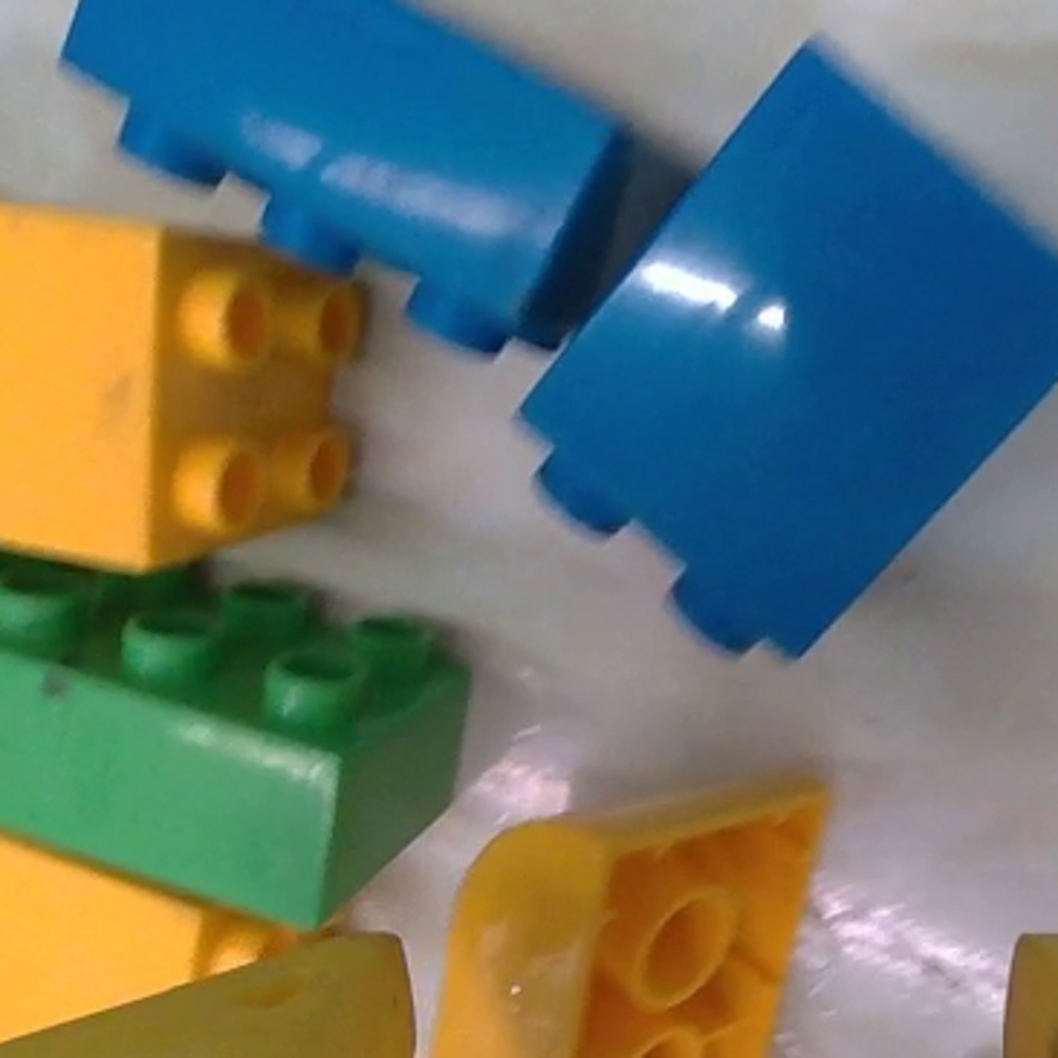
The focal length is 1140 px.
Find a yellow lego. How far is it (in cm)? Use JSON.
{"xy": [76, 388], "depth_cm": 10.3}
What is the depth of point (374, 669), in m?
0.124
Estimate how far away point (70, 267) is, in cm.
10.1
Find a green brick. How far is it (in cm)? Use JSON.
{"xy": [229, 750], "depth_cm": 10.7}
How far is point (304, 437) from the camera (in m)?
0.123
